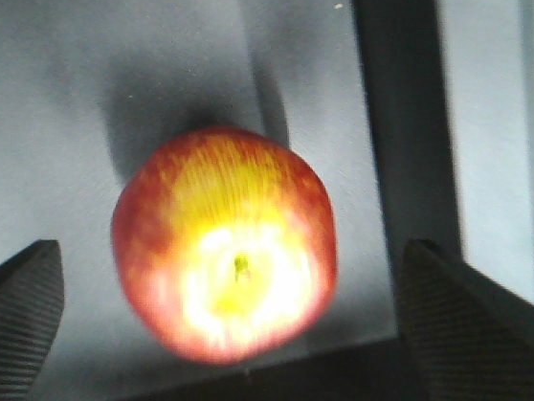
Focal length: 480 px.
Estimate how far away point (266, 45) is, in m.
0.191
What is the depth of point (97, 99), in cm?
19.3
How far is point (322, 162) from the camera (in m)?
0.206
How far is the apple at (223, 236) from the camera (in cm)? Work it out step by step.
Real size ≈ 7.2 cm
Endpoints: (185, 134), (265, 349)
Size in pixels = √((265 - 185)² + (349 - 134)²) = 229 px
Depth = focal length · real size / size in pixels = 480 · 7.2 / 229 = 15.1 cm
